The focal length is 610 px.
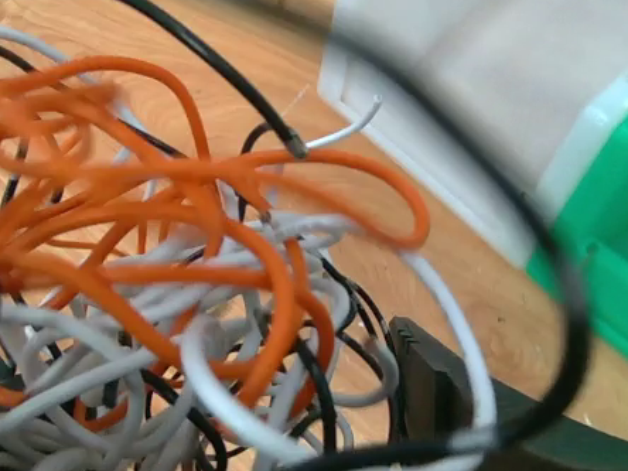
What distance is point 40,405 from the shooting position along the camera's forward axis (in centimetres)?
8.9

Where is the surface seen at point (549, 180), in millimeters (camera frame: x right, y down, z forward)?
(76, -18, 199)

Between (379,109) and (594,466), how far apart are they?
0.676ft

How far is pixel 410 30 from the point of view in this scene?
27.6 cm

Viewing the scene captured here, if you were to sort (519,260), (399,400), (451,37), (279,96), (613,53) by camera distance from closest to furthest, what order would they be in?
(399,400), (519,260), (613,53), (451,37), (279,96)

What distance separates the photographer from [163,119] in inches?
13.67

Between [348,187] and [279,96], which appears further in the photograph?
[279,96]

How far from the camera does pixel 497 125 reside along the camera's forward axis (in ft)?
0.894

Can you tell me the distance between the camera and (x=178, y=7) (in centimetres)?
36.5

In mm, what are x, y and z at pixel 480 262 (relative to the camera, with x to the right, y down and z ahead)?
(69, 11, 258)

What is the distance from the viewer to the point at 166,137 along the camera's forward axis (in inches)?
13.48

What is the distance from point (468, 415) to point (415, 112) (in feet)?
0.552

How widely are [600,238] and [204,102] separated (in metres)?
0.219

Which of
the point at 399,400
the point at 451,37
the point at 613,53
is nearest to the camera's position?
the point at 399,400

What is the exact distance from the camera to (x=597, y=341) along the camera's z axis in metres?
0.212

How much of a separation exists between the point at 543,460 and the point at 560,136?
22.1 cm

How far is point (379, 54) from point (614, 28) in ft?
0.329

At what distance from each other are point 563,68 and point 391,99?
83 mm

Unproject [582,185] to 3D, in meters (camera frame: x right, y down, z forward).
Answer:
(0.082, -0.015, 0.190)

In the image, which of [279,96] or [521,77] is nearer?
[521,77]

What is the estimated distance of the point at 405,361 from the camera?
131 mm

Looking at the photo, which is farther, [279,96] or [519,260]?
[279,96]

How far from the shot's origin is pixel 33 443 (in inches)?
3.39
